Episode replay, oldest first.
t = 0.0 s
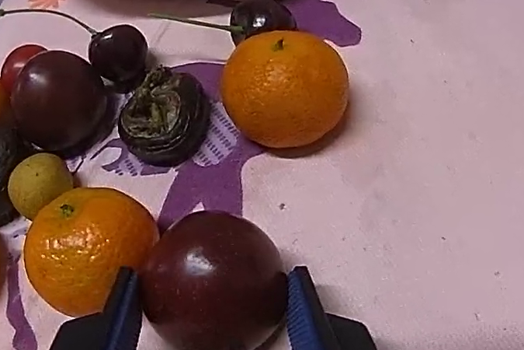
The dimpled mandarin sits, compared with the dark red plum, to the left in the photo.
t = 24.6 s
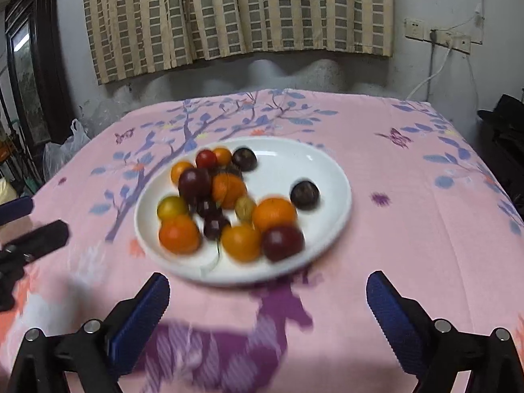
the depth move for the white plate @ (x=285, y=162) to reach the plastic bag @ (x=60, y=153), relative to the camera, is farther
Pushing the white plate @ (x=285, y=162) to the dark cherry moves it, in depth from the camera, closer
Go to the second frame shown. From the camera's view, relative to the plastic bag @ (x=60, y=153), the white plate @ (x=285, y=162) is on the right.
